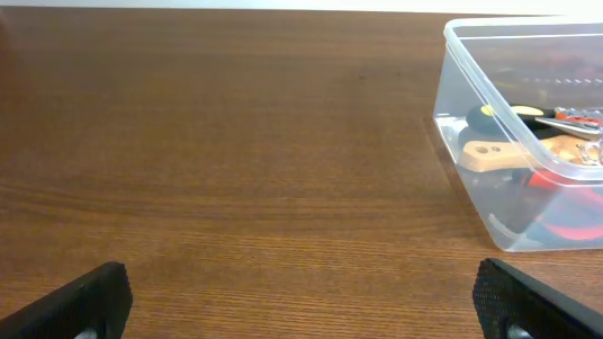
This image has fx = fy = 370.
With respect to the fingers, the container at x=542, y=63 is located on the right.
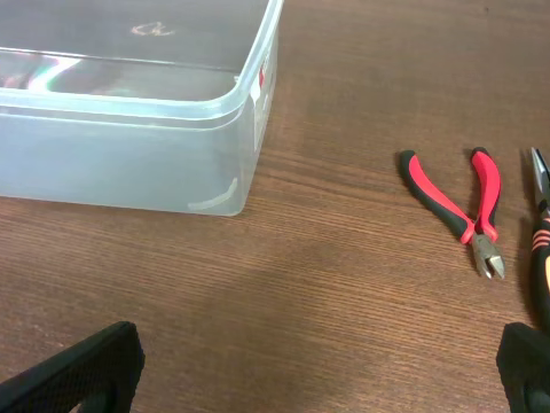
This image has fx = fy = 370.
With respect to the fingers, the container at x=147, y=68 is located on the left.
